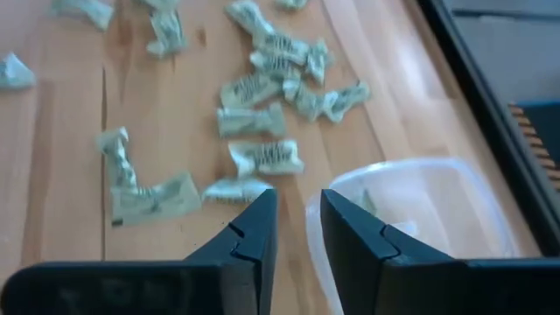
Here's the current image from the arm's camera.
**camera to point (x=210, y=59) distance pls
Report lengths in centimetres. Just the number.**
26.0

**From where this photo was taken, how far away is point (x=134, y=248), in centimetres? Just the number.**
18.8

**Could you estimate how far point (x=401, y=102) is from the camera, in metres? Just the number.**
0.290

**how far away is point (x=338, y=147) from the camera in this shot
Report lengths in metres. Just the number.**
0.253

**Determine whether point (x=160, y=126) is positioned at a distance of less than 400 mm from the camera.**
Yes

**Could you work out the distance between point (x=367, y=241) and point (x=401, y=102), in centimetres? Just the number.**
25.7

